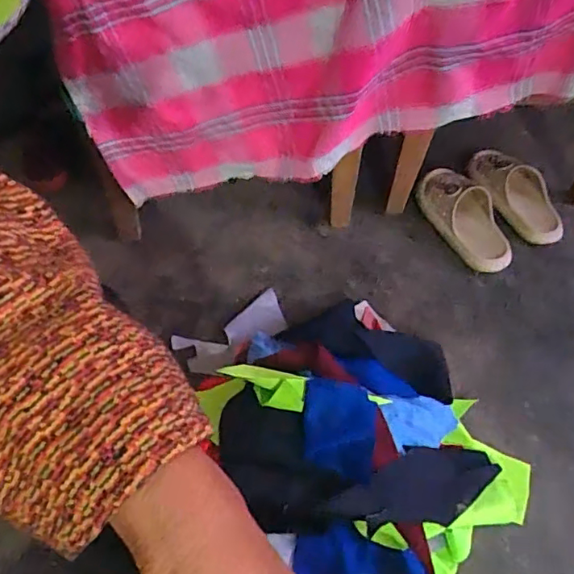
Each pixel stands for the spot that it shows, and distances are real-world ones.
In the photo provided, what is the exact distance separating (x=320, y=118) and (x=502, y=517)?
0.53 meters

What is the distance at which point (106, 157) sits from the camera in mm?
777

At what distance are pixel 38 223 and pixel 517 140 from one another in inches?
45.44

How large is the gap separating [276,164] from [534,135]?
714 millimetres

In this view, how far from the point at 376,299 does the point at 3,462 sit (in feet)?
2.33

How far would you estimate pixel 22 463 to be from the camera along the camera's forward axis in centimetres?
20.0

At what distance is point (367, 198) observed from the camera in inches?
37.37

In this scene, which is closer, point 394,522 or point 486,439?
point 394,522

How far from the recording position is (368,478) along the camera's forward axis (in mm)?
565

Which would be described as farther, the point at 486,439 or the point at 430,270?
the point at 430,270

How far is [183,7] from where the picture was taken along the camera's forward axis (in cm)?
63.9

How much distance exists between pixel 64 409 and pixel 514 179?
93.4 cm

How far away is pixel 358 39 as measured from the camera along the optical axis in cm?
63.3

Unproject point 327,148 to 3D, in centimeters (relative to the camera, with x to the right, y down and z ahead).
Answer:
(5.1, -17.2, 70.1)

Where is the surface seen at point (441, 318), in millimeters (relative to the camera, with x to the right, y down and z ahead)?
(235, 47, 856)

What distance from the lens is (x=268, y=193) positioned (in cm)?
94.5

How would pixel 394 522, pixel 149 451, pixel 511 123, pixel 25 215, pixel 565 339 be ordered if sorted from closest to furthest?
pixel 149 451 → pixel 25 215 → pixel 394 522 → pixel 565 339 → pixel 511 123

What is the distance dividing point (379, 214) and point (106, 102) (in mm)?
476

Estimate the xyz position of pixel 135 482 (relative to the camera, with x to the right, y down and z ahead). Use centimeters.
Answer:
(-5.1, 6.6, 18.8)

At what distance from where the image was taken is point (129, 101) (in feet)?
2.33

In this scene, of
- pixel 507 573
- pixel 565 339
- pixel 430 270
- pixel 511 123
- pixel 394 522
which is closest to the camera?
pixel 394 522

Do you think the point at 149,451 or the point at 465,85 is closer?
the point at 149,451

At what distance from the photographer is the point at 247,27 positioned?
2.168 ft
